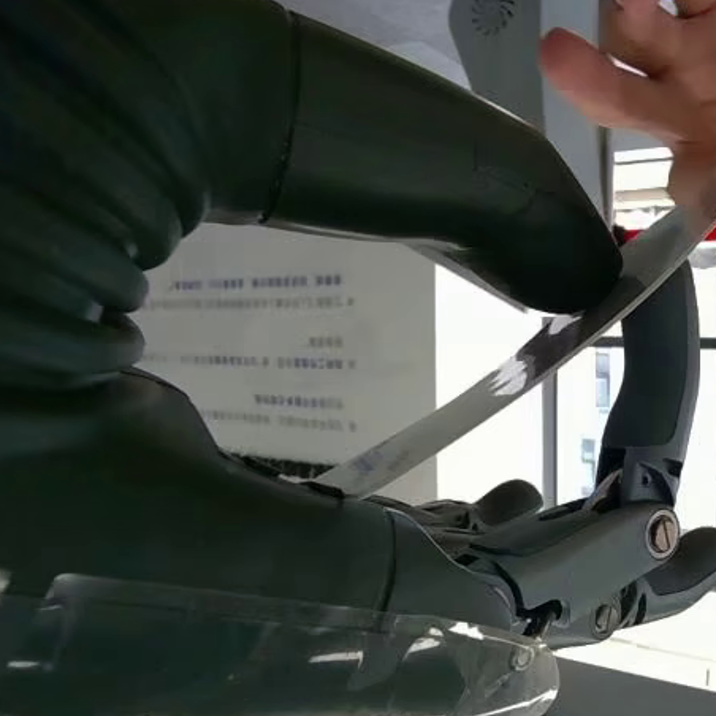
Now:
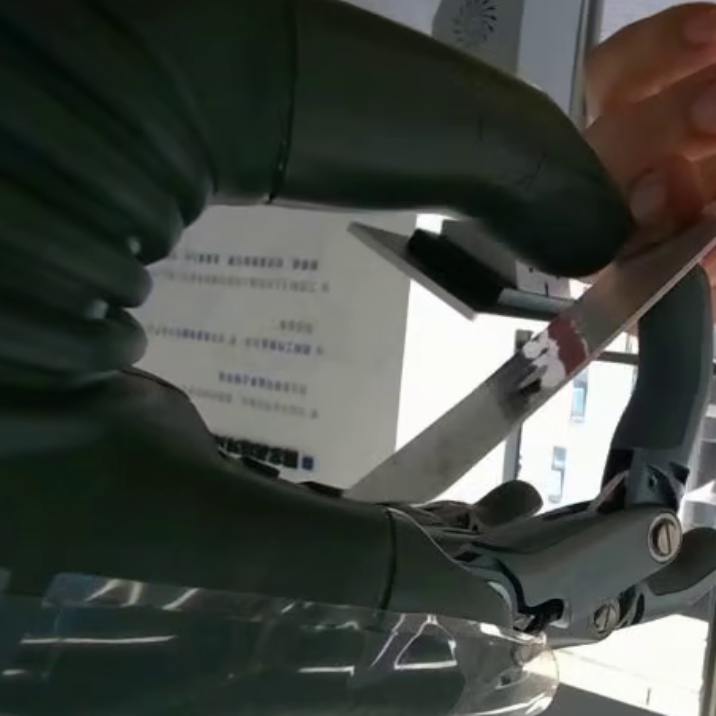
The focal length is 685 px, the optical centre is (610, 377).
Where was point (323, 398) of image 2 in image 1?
[360, 410]
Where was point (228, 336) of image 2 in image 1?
[260, 358]
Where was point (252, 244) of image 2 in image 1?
[274, 265]
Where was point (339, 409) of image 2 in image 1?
[377, 420]
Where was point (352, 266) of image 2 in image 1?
[375, 277]
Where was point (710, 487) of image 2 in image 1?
out of view
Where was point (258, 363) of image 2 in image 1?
[292, 382]
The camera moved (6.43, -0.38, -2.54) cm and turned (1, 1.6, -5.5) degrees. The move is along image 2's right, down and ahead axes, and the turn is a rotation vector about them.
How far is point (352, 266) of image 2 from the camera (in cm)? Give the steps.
Match in image 1: (375, 277)
Lens distortion: small
With the camera's turn undone = (375, 277) rotated by (-1, -1.6, 5.5) degrees = (364, 265)
Shift in x = 364 - 352 = 12 px
Pixels from centre = 364 - 610 = -246 px
Depth = (focal length * move right - pixels from centre * move ahead) / shift = (685 * 6.43 - (-246) * (-2.54)) / 12 = (4404.55 - 624.84) / 12 = 3779.71 / 12 = 315.0 cm
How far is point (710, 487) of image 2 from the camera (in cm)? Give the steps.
Match in image 1: out of view, so can't triangulate
Depth ~ 366.2 cm
